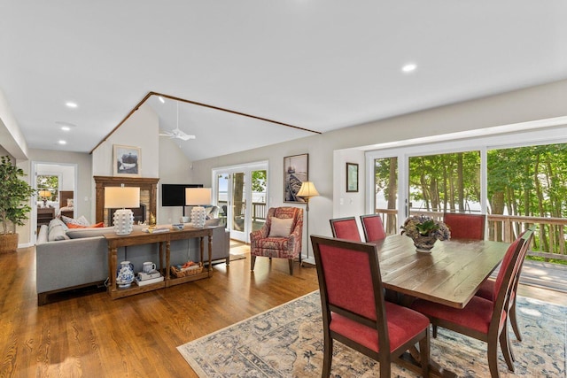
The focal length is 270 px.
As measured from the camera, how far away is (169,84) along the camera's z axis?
8.73 ft

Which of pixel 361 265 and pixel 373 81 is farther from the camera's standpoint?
pixel 373 81

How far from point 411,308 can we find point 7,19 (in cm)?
325

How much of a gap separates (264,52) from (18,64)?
202 centimetres

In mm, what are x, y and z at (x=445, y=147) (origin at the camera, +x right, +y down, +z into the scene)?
(2444, -629, 4039)

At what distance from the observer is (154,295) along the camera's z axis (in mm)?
3199

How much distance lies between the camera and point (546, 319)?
261 cm

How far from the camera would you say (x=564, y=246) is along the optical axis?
3.64m

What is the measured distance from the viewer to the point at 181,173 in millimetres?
8336

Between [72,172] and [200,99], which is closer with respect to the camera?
[200,99]

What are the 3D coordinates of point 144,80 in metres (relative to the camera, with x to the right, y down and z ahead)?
(-1.30, -1.02, 2.51)

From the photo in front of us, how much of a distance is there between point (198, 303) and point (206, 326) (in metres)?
0.55

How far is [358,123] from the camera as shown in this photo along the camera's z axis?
4.11 m

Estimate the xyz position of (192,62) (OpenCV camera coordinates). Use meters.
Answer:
(-0.76, -1.06, 2.24)

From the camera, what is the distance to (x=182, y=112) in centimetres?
605

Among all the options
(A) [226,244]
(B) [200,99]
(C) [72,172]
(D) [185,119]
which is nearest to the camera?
(B) [200,99]

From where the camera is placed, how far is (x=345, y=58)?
220 cm

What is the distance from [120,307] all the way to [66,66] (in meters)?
2.37

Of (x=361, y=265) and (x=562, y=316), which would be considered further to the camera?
(x=562, y=316)

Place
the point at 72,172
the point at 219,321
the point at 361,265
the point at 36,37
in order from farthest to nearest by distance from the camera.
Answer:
the point at 72,172 > the point at 219,321 > the point at 36,37 > the point at 361,265

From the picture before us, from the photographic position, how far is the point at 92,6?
60.3 inches

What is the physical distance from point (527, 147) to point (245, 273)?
426cm

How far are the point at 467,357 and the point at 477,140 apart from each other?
114 inches
